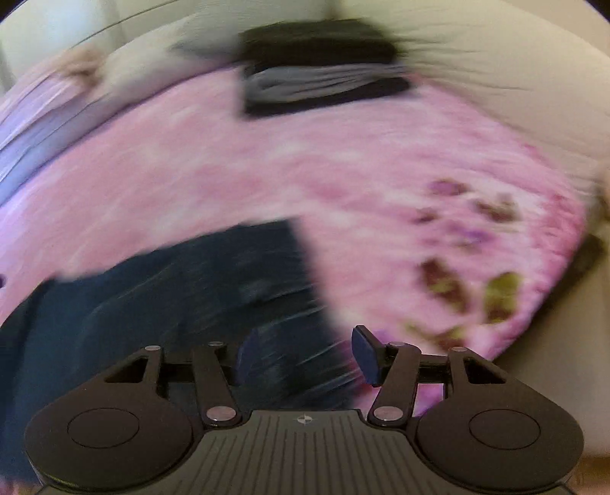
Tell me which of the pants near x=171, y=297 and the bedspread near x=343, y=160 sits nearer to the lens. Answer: pants
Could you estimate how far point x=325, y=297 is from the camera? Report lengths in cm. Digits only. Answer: 23.9
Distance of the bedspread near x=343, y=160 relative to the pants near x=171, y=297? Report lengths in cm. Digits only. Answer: 25.5
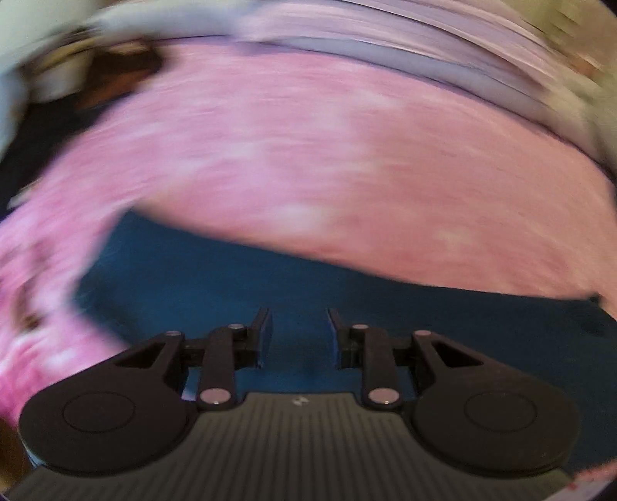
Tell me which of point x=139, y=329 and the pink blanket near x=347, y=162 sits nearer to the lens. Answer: point x=139, y=329
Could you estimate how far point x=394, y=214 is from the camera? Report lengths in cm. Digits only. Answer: 30.5
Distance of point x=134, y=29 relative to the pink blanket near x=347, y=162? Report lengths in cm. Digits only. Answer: 77.4
